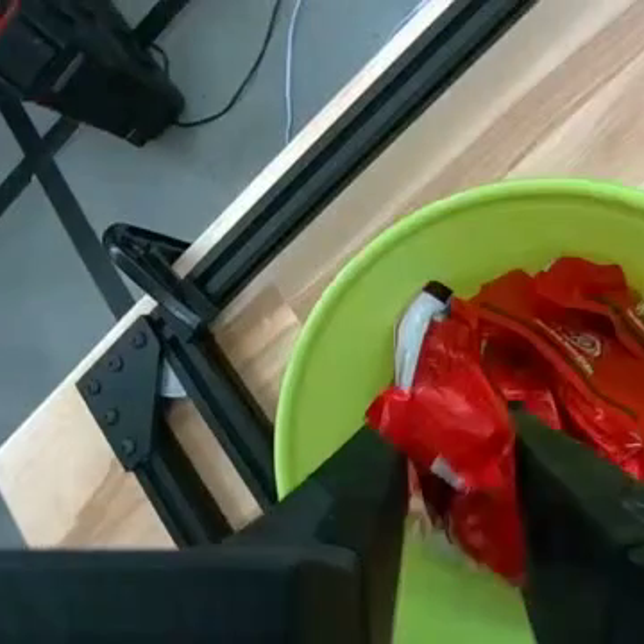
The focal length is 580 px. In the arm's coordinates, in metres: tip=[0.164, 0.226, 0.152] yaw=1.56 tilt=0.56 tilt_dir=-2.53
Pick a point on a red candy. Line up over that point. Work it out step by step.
Red candy: pixel (451, 444)
Going straight down, the gripper lands at: (451, 428)
Gap right in the image ≈ 0.005 m
Gap up in the image ≈ -0.001 m
Image right, in the arm's axes = (cos(yaw), sin(yaw)) = (cos(1.56), sin(1.56)) = (0.011, 1.000)
Image up, in the arm's axes = (-sin(yaw), cos(yaw)) = (-1.000, 0.011)
Move = gap right * image right + gap up * image up = 0.005 * (0.011, 1.000) + (-0.001) * (-1.000, 0.011) = (0.001, 0.005) m
New position = tip + move = (0.164, 0.226) + (0.001, 0.005) = (0.165, 0.231) m
Distance to move = sqrt(0.001^2 + 0.005^2) = 0.005 m
Lined up before the move (within 0.02 m)? 0.005 < 0.02, so yes
